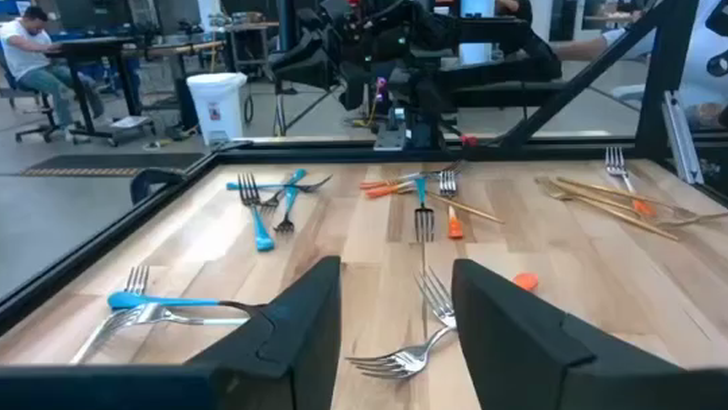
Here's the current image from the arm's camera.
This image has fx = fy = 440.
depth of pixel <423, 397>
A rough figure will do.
Approximately 12 in
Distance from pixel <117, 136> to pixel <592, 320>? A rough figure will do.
Approximately 183 in
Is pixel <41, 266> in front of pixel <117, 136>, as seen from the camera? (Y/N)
Y
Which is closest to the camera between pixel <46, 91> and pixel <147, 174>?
Pixel <147, 174>
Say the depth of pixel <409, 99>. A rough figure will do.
Approximately 28 in
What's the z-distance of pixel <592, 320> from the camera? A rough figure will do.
Approximately 14 in
